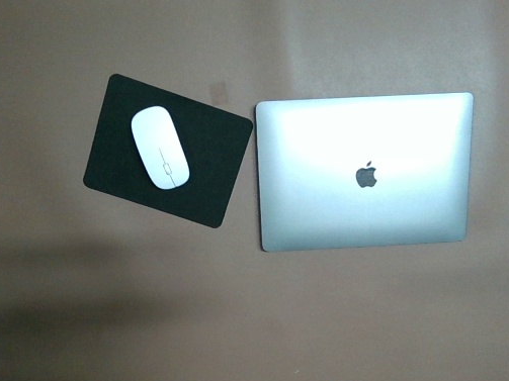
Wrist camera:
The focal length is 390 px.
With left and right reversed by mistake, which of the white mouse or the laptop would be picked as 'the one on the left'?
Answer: the laptop
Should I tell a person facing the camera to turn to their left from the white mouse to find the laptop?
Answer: yes
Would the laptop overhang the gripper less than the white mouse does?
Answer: no
